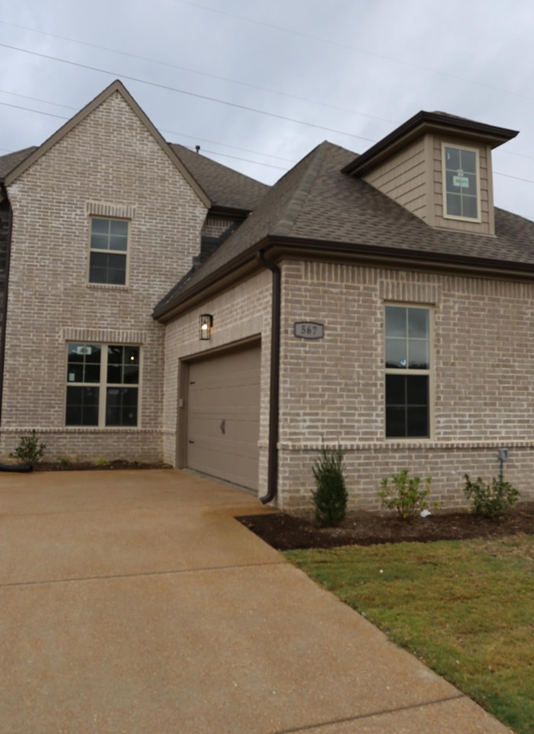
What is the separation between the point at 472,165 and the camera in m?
9.96

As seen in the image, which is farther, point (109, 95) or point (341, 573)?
point (109, 95)

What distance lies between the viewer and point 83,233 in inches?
536

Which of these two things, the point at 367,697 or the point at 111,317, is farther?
the point at 111,317

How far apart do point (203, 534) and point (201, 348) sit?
5.14m

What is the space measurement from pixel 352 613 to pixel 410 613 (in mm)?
427

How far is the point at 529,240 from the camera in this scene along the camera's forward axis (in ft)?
33.1

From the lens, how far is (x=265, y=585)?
4585 millimetres

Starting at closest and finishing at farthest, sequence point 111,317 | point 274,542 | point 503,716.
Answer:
point 503,716 < point 274,542 < point 111,317

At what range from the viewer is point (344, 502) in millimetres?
6821

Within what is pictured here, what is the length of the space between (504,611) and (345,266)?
208 inches

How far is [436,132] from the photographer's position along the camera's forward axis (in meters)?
9.68

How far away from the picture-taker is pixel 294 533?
633cm

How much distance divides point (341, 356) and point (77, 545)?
4.19m

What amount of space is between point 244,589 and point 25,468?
8.43m

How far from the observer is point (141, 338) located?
13609 millimetres

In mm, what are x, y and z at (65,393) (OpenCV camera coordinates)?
(-4539, 658, 13046)

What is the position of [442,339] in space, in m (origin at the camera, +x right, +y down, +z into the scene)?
(2.62, -0.39, 8.47)

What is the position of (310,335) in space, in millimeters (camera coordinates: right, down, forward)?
(593, -398, 7760)

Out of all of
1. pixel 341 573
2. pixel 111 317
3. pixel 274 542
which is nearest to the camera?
pixel 341 573

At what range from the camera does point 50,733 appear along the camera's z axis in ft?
8.11

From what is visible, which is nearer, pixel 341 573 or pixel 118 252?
pixel 341 573

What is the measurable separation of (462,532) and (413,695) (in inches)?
166
